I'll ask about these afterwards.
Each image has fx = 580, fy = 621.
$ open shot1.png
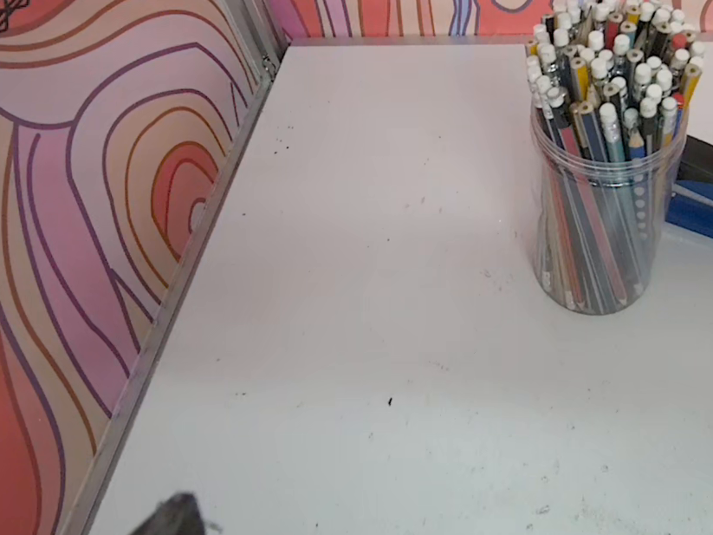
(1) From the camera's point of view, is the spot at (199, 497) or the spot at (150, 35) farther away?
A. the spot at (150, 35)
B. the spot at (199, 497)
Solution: A.
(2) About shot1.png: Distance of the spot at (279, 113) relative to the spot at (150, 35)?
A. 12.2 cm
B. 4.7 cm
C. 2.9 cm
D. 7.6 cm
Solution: A.
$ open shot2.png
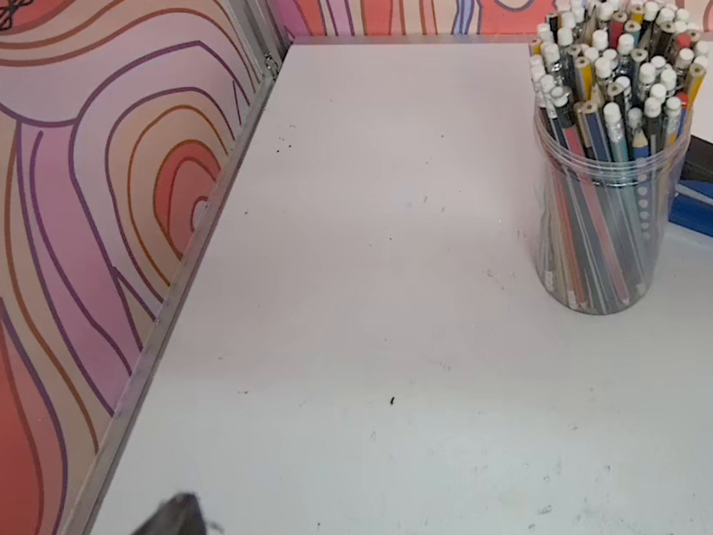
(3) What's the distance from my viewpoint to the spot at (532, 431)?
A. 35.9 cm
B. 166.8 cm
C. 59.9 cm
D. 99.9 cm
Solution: A.
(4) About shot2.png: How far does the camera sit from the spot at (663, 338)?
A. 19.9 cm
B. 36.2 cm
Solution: B.
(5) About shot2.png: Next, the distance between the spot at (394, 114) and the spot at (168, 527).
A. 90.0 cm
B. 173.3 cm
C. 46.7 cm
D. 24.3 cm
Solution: C.
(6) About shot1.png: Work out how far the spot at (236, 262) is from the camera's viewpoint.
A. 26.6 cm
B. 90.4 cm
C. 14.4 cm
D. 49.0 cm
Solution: D.
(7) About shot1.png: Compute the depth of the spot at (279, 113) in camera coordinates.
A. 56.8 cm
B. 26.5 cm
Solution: A.
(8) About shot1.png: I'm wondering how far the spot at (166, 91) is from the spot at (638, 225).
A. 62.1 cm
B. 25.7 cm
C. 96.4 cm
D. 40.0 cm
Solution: D.
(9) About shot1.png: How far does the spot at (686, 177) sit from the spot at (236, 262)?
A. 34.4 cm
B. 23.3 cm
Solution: A.
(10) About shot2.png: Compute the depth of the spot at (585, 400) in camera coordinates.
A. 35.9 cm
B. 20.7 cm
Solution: A.
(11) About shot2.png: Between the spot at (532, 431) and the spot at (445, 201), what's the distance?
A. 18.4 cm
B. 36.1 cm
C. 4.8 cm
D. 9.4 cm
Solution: A.
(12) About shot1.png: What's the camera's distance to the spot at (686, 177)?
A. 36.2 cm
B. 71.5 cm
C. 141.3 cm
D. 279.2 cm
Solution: A.
